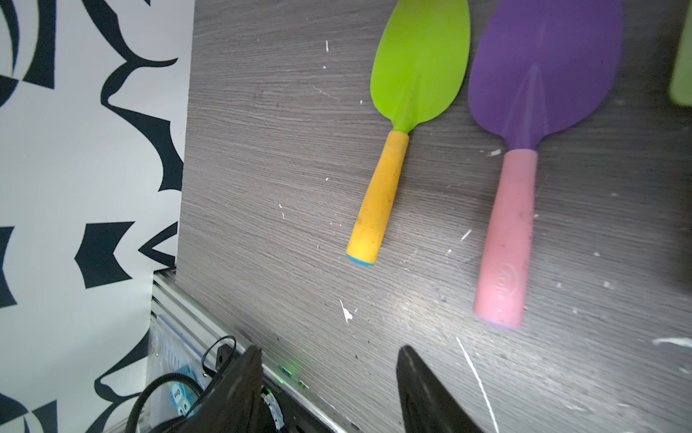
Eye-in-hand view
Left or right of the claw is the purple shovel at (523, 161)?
right
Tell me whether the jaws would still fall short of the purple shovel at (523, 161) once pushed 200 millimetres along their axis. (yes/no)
no
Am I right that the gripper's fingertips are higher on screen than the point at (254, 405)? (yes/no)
yes
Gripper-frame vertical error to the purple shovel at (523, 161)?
51 millimetres up
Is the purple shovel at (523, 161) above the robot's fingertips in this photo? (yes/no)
yes
